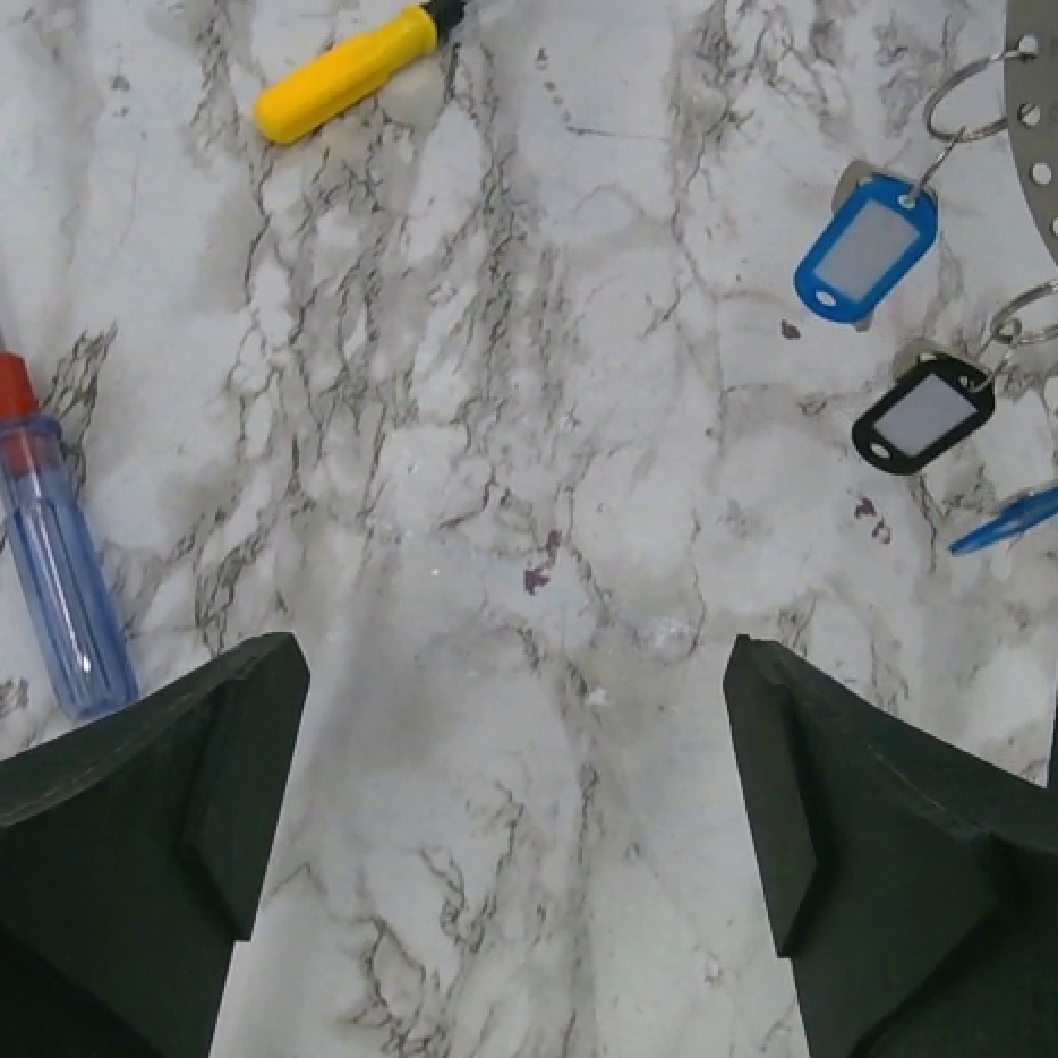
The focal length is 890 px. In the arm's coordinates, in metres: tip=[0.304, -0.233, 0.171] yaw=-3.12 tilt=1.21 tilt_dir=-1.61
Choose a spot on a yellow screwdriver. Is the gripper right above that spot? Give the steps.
Yellow screwdriver: pixel (291, 109)
Where the gripper would land: (454, 755)
Gap right in the picture ≈ -0.071 m
Gap up in the picture ≈ 0.230 m
Picture right, in the arm's axes = (cos(yaw), sin(yaw)) = (cos(-3.12), sin(-3.12)) = (-1.000, -0.022)
Picture up, in the arm's axes = (-sin(yaw), cos(yaw)) = (0.022, -1.000)
Move = gap right · picture right + gap up · picture up = -0.071 · (-1.000, -0.022) + 0.230 · (0.022, -1.000) = (0.076, -0.228) m
Goal = tip + move = (0.304, -0.233) + (0.076, -0.228) = (0.380, -0.461) m
Length of the move = √(0.076² + (-0.228)²) = 0.240 m
Lined up (within 0.02 m)? 0.240 ≥ 0.02, so no
